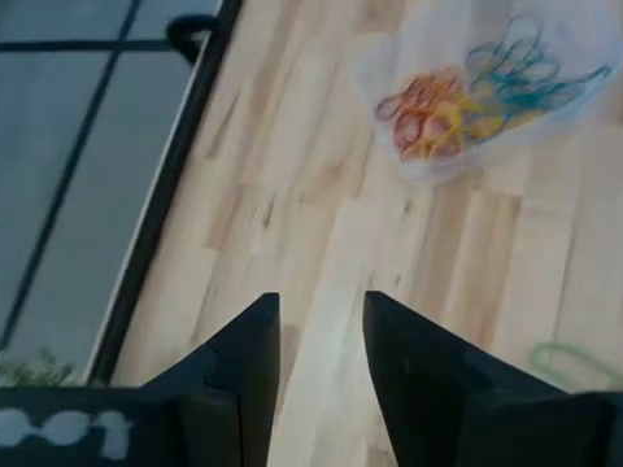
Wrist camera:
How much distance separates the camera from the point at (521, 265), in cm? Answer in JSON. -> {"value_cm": 39.3}
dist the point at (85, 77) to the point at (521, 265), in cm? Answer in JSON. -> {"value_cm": 229.7}
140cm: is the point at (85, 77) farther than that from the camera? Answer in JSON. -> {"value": true}
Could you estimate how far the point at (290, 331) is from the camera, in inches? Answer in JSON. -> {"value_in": 17.6}
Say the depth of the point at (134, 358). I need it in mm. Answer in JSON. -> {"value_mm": 501}
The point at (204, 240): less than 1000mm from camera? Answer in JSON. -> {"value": true}
